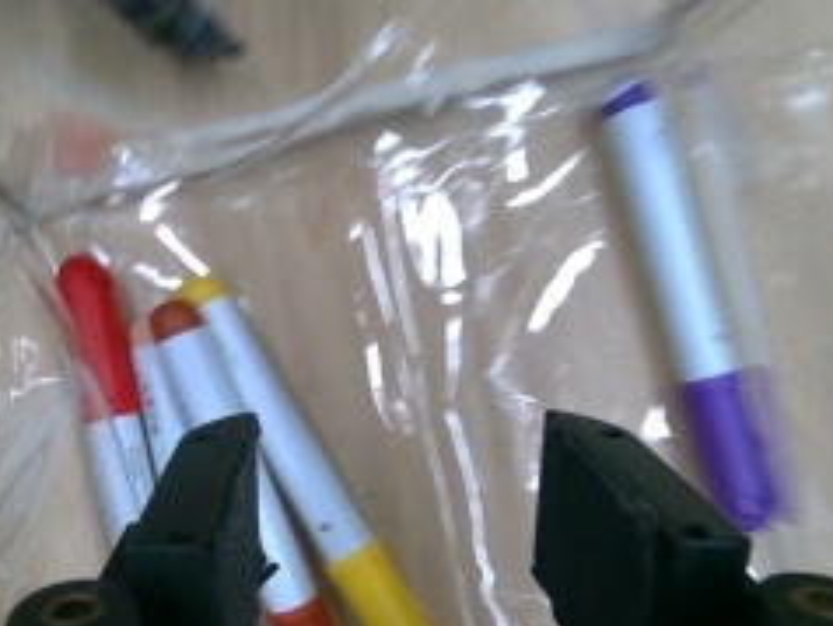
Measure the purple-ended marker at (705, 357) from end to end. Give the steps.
True span ≈ 13.4 cm
Opposite edges: (621, 85), (757, 526)
Apparent span = √((757 − 621)² + (526 − 85)²) = 461 px
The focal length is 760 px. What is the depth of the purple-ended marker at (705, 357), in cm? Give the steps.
Distance from the camera = focal length × true span ÷ apparent span = 760 × 13.4 ÷ 461 = 22.1 cm
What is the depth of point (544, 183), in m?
0.228
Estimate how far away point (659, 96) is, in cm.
22.9
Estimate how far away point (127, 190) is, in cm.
22.1
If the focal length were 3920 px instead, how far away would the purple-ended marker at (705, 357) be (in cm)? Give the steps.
Distance from the camera = focal length × true span ÷ apparent span = 3920 × 13.4 ÷ 461 = 113.9 cm
